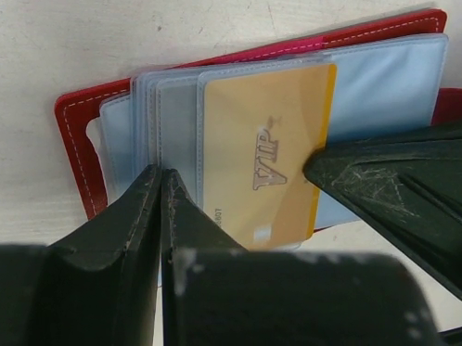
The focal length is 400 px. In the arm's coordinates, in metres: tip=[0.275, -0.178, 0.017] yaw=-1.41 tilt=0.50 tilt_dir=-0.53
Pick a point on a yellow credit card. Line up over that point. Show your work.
Yellow credit card: pixel (265, 108)
Spot straight below the gripper: (152, 158)
Error right in the picture ≈ 0.042 m
Error up in the picture ≈ 0.020 m
Picture right, in the arm's axes = (cos(yaw), sin(yaw)) = (cos(-1.41), sin(-1.41)) = (0.160, -0.987)
Picture up, in the arm's axes = (-sin(yaw), cos(yaw)) = (0.987, 0.160)
Move = error right × picture right + error up × picture up = 0.042 × (0.160, -0.987) + 0.020 × (0.987, 0.160) = (0.026, -0.038) m
Target = tip + move = (0.275, -0.178) + (0.026, -0.038) = (0.301, -0.216) m
Distance to move = √(0.026² + (-0.038)²) = 0.046 m
Already lined up (within 0.02 m)? 0.046 ≥ 0.02, so no
